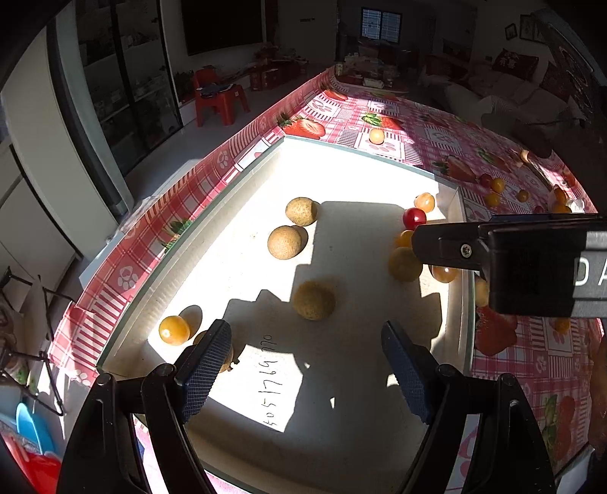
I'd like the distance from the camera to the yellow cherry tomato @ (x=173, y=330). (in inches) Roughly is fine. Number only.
5
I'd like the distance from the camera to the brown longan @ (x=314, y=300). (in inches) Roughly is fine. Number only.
5
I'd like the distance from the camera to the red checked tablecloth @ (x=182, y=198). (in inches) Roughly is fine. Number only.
7
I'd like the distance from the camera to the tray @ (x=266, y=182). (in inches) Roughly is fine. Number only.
9
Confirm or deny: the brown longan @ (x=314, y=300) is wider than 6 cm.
no
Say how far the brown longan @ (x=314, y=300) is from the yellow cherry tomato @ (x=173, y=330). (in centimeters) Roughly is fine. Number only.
9
